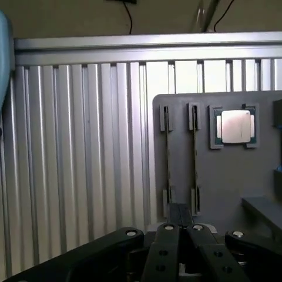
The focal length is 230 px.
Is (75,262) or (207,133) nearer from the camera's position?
(75,262)

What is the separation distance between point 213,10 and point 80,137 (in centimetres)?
51.5

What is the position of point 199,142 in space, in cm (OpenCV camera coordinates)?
(7.9, 0.3, 30.7)

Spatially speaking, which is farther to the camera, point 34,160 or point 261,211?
point 34,160

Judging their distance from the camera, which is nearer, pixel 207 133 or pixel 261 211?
pixel 261 211

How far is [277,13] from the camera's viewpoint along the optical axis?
1.12 m

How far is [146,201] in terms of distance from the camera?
1.056ft

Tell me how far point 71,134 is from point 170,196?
0.525 ft

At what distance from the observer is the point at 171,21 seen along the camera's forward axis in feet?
3.81

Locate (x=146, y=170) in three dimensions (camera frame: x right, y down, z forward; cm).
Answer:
(0.8, 4.1, 32.4)

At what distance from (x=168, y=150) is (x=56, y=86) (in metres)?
0.18

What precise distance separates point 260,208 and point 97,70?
27.4cm

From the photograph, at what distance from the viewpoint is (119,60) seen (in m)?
0.32

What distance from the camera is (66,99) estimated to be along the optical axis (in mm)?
329

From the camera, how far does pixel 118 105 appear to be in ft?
1.06

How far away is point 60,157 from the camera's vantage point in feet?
1.09

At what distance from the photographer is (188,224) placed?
118mm
